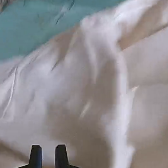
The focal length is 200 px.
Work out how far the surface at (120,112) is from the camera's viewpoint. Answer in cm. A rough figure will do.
In camera coordinates, the surface at (120,112) has a depth of 17 cm.

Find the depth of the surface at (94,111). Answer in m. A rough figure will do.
The distance between the lens and the surface at (94,111) is 0.18 m.

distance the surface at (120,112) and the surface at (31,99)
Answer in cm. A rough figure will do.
In the real scene, the surface at (120,112) and the surface at (31,99) are separated by 11 cm, point to point.

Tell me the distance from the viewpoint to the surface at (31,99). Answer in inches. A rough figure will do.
The surface at (31,99) sits 9 in from the camera.

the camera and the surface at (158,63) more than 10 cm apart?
yes

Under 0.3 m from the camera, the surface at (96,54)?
yes

